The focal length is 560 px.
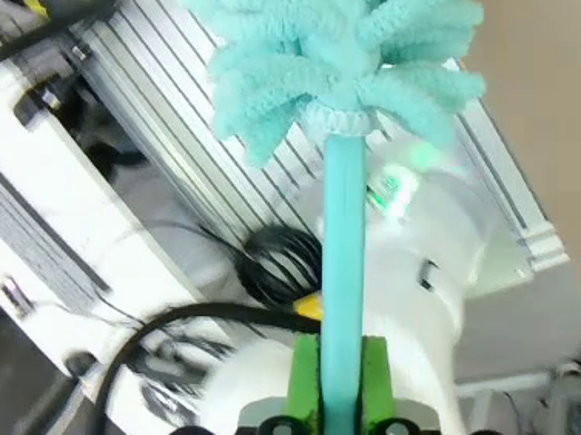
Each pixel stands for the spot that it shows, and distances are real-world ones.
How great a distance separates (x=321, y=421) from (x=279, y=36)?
0.08 meters

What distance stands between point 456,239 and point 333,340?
1.540ft

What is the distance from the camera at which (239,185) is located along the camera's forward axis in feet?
2.50

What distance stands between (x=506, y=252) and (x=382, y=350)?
56.4 centimetres

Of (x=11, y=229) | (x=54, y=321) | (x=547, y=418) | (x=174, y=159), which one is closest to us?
(x=174, y=159)

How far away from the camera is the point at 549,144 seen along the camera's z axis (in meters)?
0.41

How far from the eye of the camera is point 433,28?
11.0 cm

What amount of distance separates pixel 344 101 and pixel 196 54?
60.3 cm

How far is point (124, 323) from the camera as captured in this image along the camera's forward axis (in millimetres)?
888

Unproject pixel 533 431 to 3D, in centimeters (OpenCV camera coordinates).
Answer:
(89.4, 79.7, 182.0)

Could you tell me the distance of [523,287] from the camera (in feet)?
5.05

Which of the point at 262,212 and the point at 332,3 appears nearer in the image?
the point at 332,3

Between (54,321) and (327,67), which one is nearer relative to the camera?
(327,67)

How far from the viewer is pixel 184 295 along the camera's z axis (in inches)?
30.85

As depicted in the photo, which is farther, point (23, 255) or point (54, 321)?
point (54, 321)

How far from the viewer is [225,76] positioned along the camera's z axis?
0.11m

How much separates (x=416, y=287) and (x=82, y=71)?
1.842 ft

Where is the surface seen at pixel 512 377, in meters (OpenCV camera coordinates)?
(0.754, 0.549, 1.744)

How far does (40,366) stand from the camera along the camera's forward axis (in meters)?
2.07

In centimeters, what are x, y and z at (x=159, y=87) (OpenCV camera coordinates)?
(-17.7, -17.4, 72.1)

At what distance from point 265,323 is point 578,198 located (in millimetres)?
315

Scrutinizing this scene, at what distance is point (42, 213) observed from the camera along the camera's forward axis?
817 mm

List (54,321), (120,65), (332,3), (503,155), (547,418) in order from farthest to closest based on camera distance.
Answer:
(547,418), (54,321), (120,65), (503,155), (332,3)
